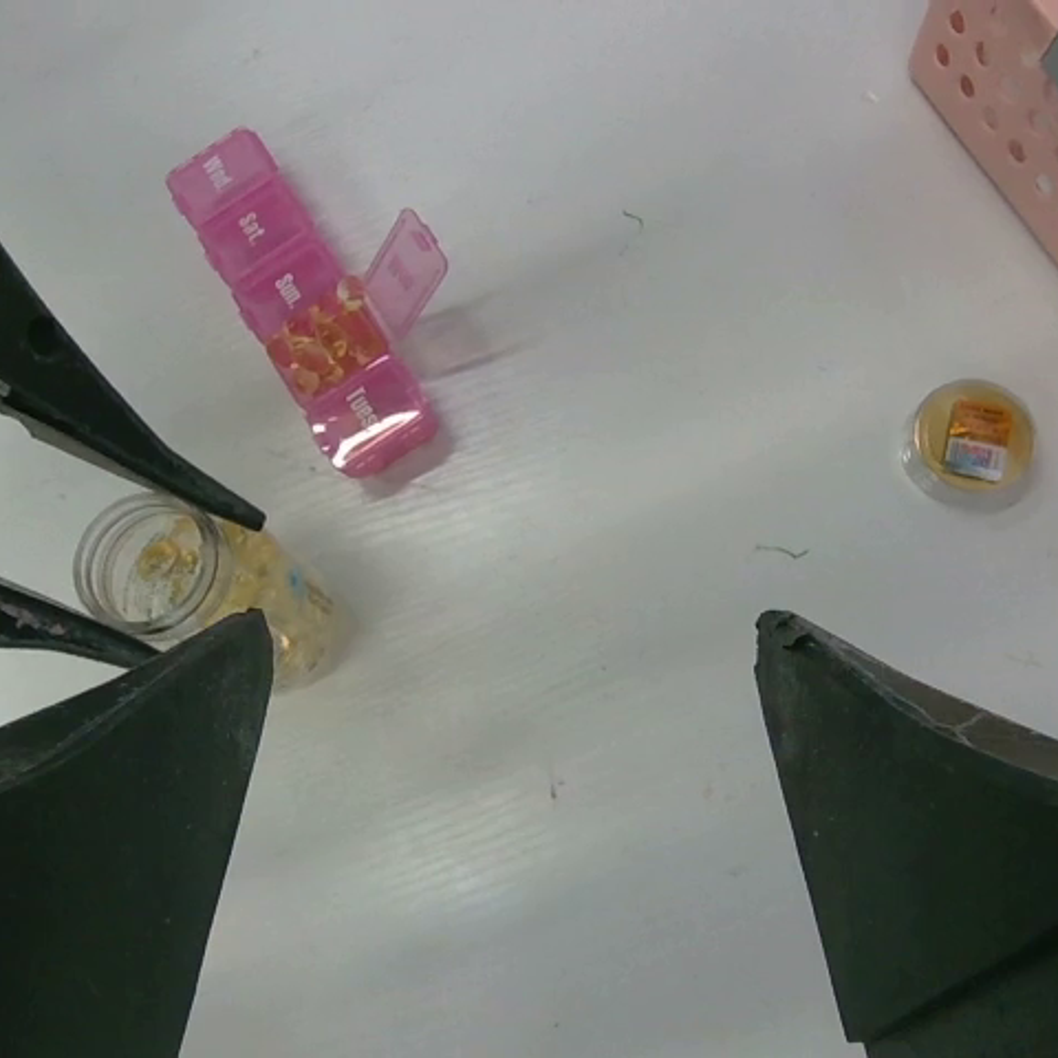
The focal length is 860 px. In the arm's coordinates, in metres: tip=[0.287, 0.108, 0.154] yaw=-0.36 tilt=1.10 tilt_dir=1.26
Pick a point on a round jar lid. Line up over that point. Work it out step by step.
Round jar lid: pixel (975, 437)
Spot straight below the gripper: (557, 669)
Error right in the picture ≈ 0.137 m
Error up in the picture ≈ 0.073 m
Picture right, in the arm's axes = (cos(yaw), sin(yaw)) = (cos(-0.36), sin(-0.36)) = (0.936, -0.352)
Picture up, in the arm's axes = (-sin(yaw), cos(yaw)) = (0.352, 0.936)
Move = error right · picture right + error up · picture up = 0.137 · (0.936, -0.352) + 0.073 · (0.352, 0.936) = (0.154, 0.020) m
Target = tip + move = (0.287, 0.108) + (0.154, 0.020) = (0.441, 0.128) m
Length of the move = √(0.154² + 0.020²) = 0.155 m
Lined up to begin with (within 0.02 m)? 0.155 ≥ 0.02, so no
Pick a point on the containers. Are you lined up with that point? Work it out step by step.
Containers: pixel (292, 298)
Spot straight below the gripper: (557, 669)
Error right in the picture ≈ -0.093 m
Error up in the picture ≈ 0.131 m
Picture right, in the arm's axes = (cos(yaw), sin(yaw)) = (cos(-0.36), sin(-0.36)) = (0.936, -0.352)
Picture up, in the arm's axes = (-sin(yaw), cos(yaw)) = (0.352, 0.936)
Move = error right · picture right + error up · picture up = -0.093 · (0.936, -0.352) + 0.131 · (0.352, 0.936) = (-0.041, 0.155) m
Target = tip + move = (0.287, 0.108) + (-0.041, 0.155) = (0.246, 0.263) m
Length of the move = √((-0.041)² + 0.155²) = 0.160 m
Lined up (within 0.02 m)? 0.160 ≥ 0.02, so no
